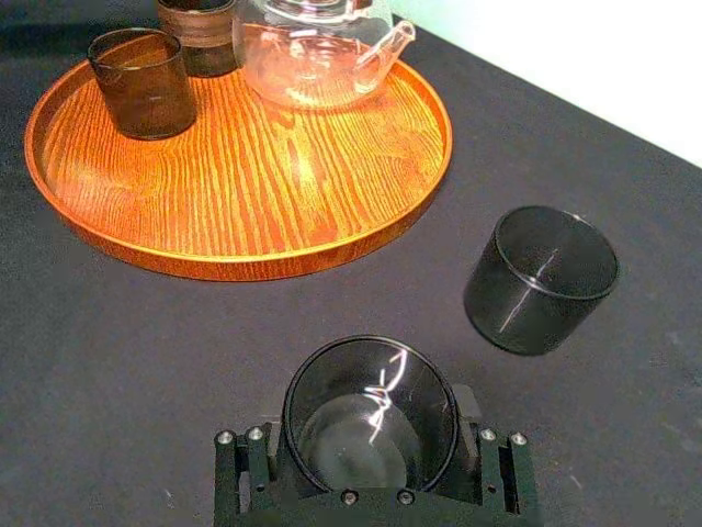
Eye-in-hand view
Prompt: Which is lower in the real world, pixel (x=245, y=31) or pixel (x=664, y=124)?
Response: It's pixel (x=664, y=124).

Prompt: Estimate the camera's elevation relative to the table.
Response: The camera is at 8.5 inches.

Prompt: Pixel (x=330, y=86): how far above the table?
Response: Its height is 1.3 inches.

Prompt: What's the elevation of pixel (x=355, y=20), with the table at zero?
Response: Its height is 3.1 inches.

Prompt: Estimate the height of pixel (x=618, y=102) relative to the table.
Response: It's 0.6 inches up.

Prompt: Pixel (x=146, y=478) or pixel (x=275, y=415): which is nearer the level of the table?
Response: Pixel (x=146, y=478) is lower.

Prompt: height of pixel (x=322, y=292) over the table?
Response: Its height is 0.0 inches.

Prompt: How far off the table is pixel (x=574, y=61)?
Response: Its height is 1.3 inches.

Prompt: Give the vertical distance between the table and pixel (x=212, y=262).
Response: Its height is 0.8 inches.

